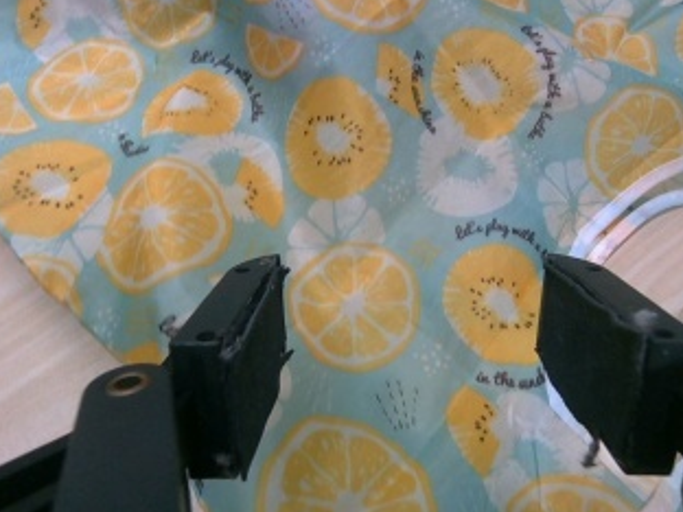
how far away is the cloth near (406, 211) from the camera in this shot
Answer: roughly 0.198 m
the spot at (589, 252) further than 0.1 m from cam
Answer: yes
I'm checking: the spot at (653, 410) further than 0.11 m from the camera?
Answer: no
